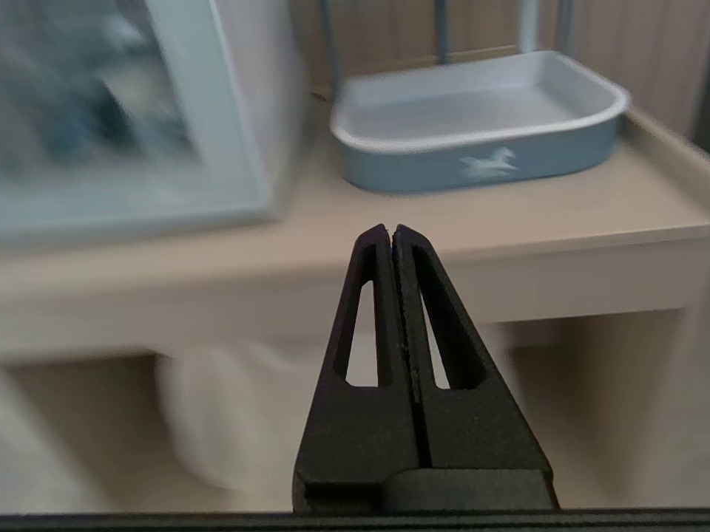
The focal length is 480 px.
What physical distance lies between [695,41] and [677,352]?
78.5 centimetres

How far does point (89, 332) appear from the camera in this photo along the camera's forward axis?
55.2 centimetres

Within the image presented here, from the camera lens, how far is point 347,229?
526 mm

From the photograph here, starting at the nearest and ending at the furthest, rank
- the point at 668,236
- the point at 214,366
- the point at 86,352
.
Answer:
the point at 668,236 → the point at 86,352 → the point at 214,366

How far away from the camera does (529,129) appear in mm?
513

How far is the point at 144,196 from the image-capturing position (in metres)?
0.538

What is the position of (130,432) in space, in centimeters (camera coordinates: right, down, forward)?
(-40.7, 30.2, 86.6)

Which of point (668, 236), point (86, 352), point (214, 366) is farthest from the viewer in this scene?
point (214, 366)

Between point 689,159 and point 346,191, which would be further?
point 346,191

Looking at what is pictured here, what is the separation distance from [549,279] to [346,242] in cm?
20.7

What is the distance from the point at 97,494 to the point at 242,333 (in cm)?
47.2

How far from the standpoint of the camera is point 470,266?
465mm

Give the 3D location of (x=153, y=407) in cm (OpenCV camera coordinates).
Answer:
(-40.0, 28.0, 94.9)

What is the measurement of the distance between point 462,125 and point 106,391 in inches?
28.57

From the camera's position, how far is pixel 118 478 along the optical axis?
32.33 inches

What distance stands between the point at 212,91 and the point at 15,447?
30.47 inches

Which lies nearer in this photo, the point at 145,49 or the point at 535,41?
the point at 145,49

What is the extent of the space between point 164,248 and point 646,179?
53.7cm

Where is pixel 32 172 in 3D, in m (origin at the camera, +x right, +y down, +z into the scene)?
(-0.361, -0.105, 0.533)

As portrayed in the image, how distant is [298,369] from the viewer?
715 millimetres

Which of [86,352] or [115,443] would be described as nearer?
[86,352]

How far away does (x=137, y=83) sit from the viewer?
0.470 meters

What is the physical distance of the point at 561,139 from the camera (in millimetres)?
518
